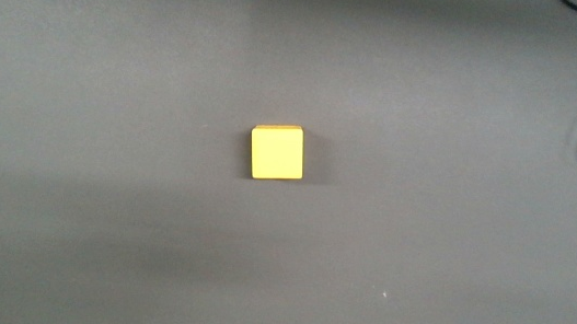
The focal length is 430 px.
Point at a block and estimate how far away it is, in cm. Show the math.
Location: (277, 152)
Endpoints: (277, 125), (277, 178)
Size in pixels = 178 - 125 = 53 px
Actual size: about 5.4 cm
Distance = focal length * actual size / size in pixels = 430 * 5.4 / 53 = 43.8 cm
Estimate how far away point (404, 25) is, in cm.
44.3
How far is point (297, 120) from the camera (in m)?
0.464
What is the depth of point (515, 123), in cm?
46.3
